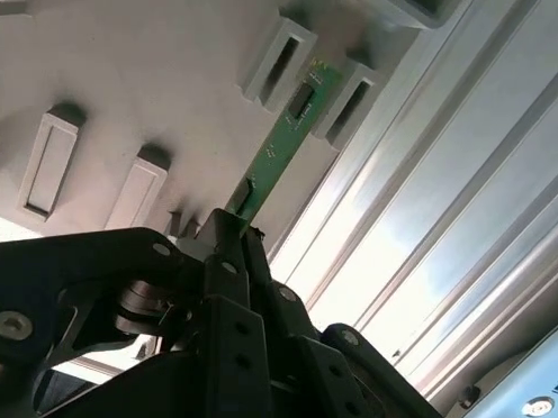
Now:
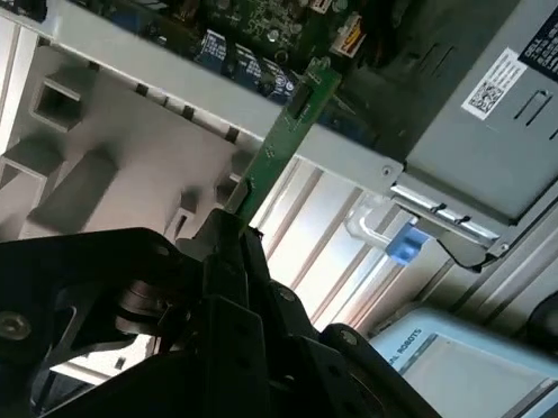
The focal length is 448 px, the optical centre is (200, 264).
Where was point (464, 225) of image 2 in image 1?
out of view
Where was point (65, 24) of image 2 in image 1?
out of view
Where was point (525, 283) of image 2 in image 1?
out of view
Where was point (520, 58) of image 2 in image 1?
out of view
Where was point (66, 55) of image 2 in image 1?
out of view
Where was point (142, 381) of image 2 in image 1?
on the gripper
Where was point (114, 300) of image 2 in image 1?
on the gripper
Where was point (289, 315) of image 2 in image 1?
on the gripper
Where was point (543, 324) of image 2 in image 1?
out of view
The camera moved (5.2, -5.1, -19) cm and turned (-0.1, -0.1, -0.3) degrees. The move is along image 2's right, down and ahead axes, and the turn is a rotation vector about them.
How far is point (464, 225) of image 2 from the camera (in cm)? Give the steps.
In image 1: out of view, so can't triangulate
Estimated depth ~ 21.5 cm
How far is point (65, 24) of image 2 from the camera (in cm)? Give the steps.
In image 1: out of view, so can't triangulate
Estimated depth ~ 17.3 cm
